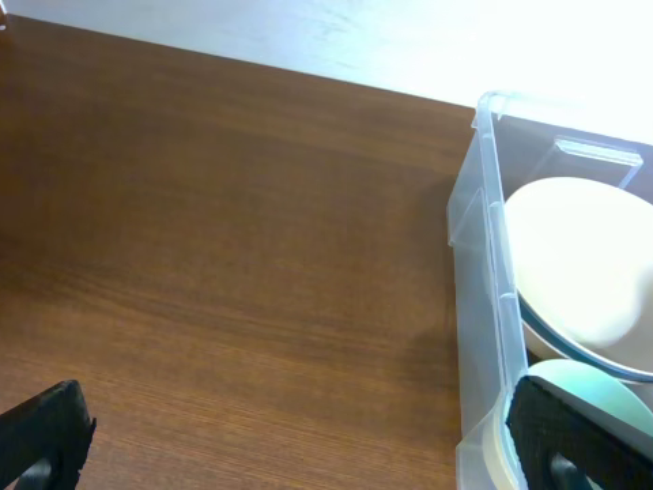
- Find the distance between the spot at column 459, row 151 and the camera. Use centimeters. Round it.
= 58
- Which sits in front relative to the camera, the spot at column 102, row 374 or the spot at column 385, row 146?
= spot at column 102, row 374
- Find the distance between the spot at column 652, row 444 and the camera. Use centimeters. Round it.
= 7
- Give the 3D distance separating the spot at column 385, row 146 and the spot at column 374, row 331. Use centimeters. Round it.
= 26
